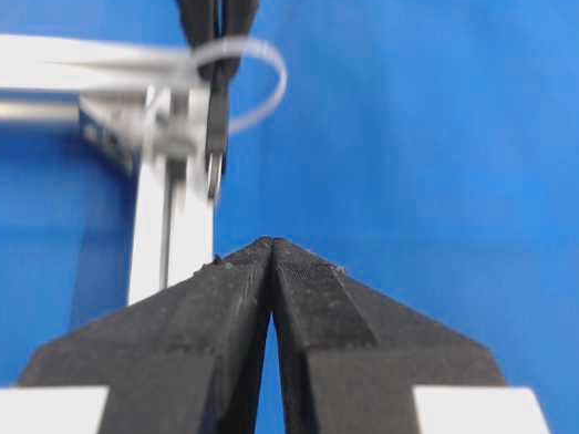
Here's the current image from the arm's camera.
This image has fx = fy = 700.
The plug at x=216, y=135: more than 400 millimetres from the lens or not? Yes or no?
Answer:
no
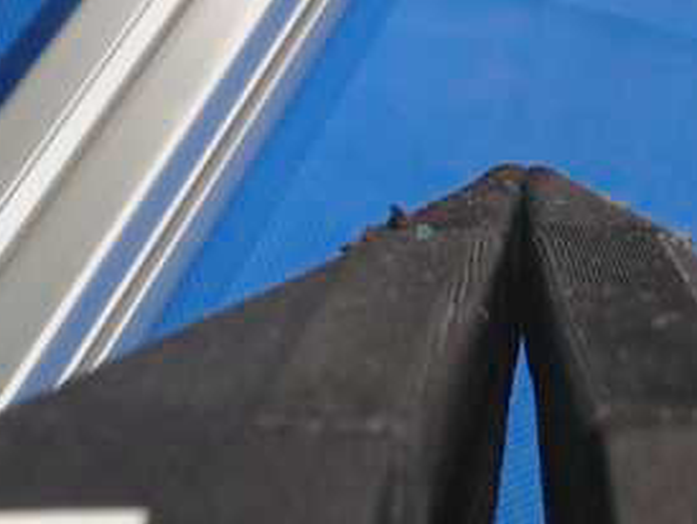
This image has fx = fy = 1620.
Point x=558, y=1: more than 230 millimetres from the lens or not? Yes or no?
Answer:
yes
